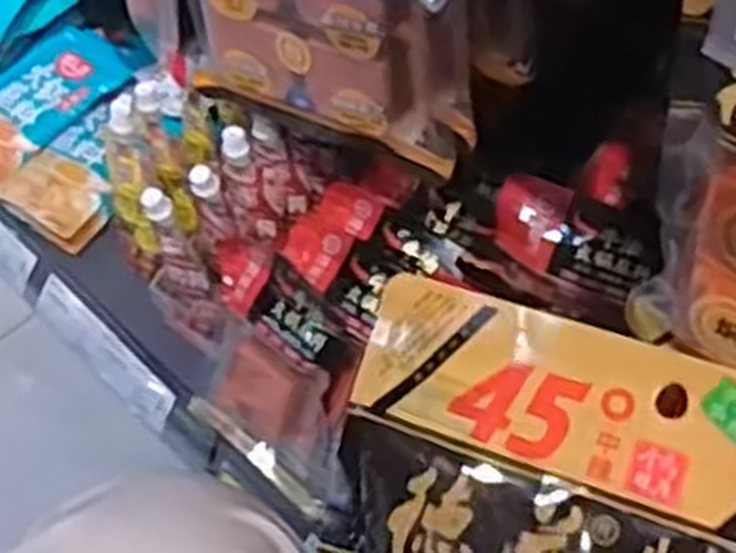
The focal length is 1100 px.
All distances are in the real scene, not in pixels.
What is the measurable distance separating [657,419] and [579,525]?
0.04 m

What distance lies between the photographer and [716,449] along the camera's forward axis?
31.9 centimetres

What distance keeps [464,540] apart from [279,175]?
52.8 cm

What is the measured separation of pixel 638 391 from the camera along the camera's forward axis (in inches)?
12.91

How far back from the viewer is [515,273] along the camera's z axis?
2.634ft

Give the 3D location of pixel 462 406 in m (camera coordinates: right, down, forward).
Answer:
(0.029, 0.040, 0.344)

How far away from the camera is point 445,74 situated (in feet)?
2.23

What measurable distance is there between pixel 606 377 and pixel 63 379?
895 millimetres

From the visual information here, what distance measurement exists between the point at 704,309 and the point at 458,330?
0.708ft

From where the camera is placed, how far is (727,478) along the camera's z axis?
1.041ft

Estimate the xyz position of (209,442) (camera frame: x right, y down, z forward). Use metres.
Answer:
(-0.122, 0.125, 0.852)

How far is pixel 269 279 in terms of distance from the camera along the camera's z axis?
777 mm

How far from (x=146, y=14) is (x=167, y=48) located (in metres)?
0.03

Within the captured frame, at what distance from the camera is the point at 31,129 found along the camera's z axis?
1.00 meters

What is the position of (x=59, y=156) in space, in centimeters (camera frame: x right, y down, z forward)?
(-27.6, -10.8, 97.7)

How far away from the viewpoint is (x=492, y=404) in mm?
341

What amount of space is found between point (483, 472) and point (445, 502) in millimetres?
15

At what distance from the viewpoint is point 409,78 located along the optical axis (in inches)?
26.03
